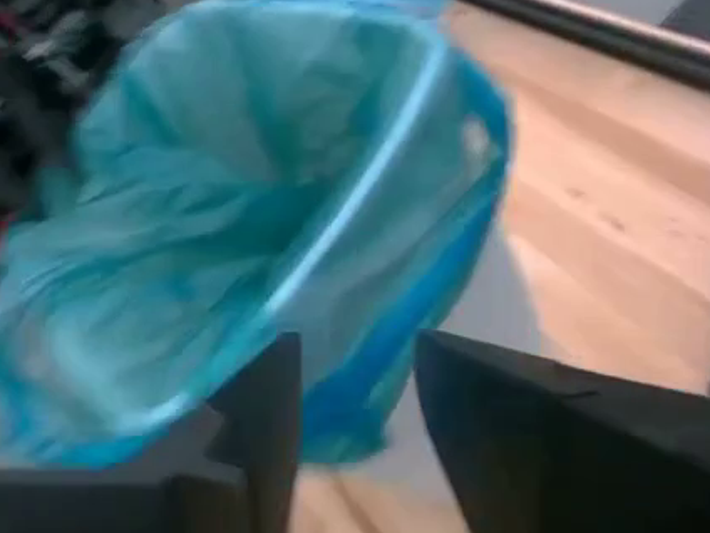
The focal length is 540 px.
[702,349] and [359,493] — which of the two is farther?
[359,493]

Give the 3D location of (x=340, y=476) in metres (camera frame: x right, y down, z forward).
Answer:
(-0.012, 0.169, 0.439)

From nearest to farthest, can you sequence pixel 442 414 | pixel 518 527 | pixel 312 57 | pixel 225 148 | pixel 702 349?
pixel 518 527 → pixel 442 414 → pixel 312 57 → pixel 225 148 → pixel 702 349

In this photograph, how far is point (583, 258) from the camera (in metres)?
0.435

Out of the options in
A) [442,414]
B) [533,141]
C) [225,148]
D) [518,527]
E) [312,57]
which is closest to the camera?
[518,527]

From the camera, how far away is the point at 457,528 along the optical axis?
0.380 m

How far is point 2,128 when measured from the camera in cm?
28.6

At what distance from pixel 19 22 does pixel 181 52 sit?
0.087 m

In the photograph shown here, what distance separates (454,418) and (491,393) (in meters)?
0.015

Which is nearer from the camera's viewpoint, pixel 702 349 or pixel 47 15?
pixel 47 15

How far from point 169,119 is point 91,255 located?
0.310 feet

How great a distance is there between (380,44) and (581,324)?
270 millimetres

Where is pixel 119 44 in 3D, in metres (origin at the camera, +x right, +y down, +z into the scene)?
(-0.147, -0.139, 0.323)

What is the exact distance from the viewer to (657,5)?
1.488 metres

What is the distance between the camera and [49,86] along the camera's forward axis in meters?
0.288

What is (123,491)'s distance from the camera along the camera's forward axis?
3.2cm

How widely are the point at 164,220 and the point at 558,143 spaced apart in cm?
36.5

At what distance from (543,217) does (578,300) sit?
0.083 meters

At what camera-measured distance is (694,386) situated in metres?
0.360

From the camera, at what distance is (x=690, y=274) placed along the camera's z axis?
393mm

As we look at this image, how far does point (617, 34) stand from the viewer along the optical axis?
51.3 centimetres

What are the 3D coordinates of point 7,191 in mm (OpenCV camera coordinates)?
(-182, -39, 267)

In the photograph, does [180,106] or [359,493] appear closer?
[180,106]
